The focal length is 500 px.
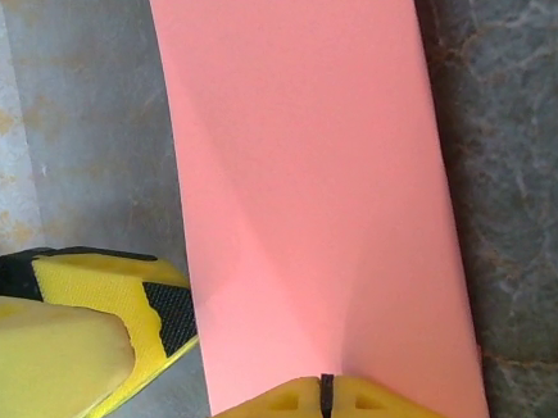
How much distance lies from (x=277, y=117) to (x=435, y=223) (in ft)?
0.14

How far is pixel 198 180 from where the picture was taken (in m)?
0.14

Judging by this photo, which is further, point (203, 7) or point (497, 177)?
point (203, 7)

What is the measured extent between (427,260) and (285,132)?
0.133ft

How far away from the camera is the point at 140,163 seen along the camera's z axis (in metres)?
0.20

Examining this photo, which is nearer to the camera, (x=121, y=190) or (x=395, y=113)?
(x=395, y=113)

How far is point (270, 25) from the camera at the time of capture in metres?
0.10

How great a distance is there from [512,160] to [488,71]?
0.01m

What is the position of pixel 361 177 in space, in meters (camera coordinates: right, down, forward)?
(0.013, -0.005, 0.080)

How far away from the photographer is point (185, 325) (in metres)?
0.15

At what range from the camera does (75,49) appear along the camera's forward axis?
27.5 cm

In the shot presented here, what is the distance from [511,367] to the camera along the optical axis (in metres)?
0.06

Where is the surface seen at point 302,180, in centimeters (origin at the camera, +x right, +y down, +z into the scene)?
(0.4, -0.5, 9.5)

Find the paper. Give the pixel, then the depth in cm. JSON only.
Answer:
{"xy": [302, 168], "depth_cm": 9.4}

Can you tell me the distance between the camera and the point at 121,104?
0.21 m

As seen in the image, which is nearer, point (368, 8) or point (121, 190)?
point (368, 8)

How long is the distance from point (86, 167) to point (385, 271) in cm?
25.8

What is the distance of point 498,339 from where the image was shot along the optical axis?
6.4cm
